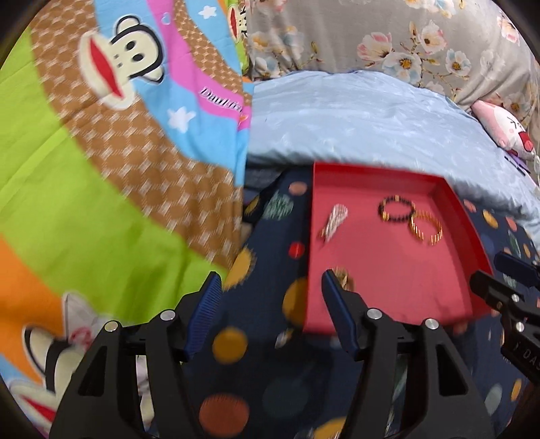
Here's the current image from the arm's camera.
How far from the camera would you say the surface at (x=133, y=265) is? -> Approximately 18.9 centimeters.
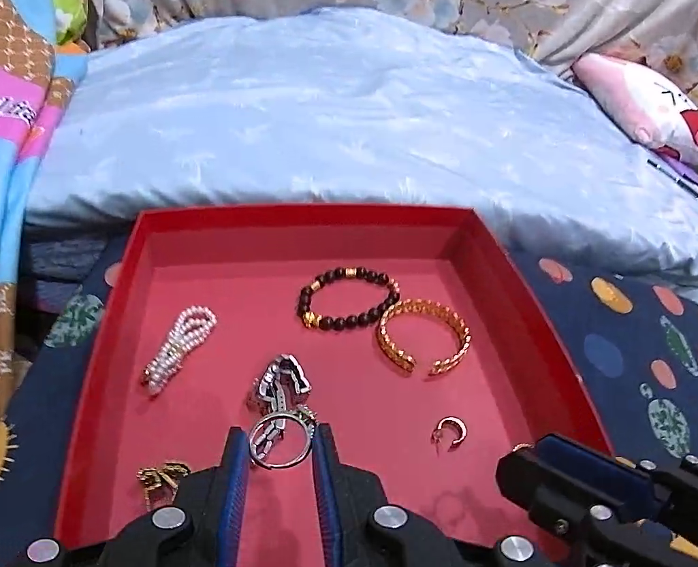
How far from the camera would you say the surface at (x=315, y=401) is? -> Approximately 21.8 centimeters.
